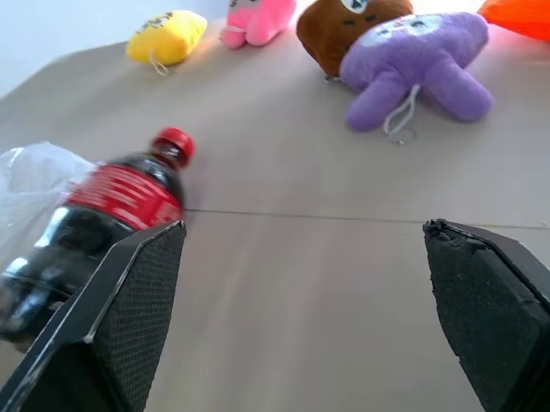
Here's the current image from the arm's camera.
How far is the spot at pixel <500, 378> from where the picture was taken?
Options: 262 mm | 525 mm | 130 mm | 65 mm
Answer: 65 mm
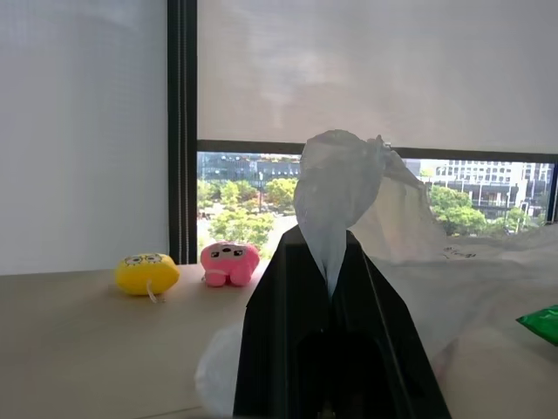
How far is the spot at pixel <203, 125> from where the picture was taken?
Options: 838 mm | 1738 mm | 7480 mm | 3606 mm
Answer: 838 mm
